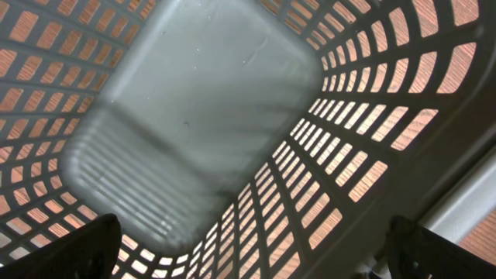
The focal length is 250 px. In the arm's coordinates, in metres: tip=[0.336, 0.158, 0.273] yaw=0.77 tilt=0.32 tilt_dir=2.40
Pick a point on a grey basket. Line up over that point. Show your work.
Grey basket: pixel (386, 139)
Where the gripper would land: (252, 138)
Gap right in the picture ≈ 0.081 m
Gap up in the picture ≈ 0.027 m
Picture right, in the arm's axes = (cos(yaw), sin(yaw)) = (cos(0.77), sin(0.77)) = (0.718, 0.696)
Picture up, in the arm's axes = (-sin(yaw), cos(yaw)) = (-0.696, 0.718)
Move = gap right * picture right + gap up * picture up = 0.081 * (0.718, 0.696) + 0.027 * (-0.696, 0.718) = (0.039, 0.076) m
Target = tip + move = (0.336, 0.158) + (0.039, 0.076) = (0.375, 0.234) m
Distance to move = sqrt(0.039^2 + 0.076^2) = 0.085 m
Lined up before the move (within 0.02 m)? 0.085 >= 0.02, so no
